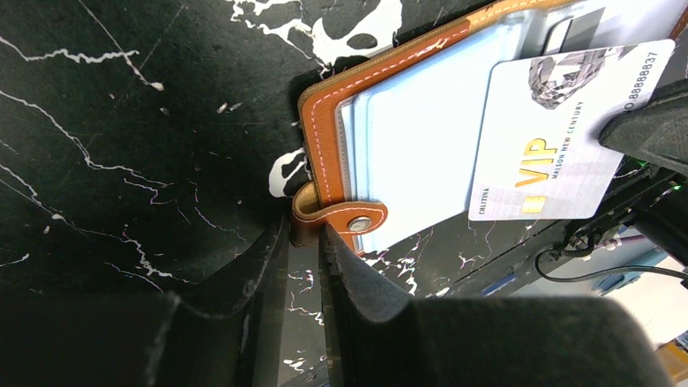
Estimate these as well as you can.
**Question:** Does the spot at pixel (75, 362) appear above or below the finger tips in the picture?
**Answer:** below

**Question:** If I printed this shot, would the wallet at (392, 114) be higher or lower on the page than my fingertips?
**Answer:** higher

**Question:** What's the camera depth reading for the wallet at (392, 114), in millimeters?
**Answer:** 119

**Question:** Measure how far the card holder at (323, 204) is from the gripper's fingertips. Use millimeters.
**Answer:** 14

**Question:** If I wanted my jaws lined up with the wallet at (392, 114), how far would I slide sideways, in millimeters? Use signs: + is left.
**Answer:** -29

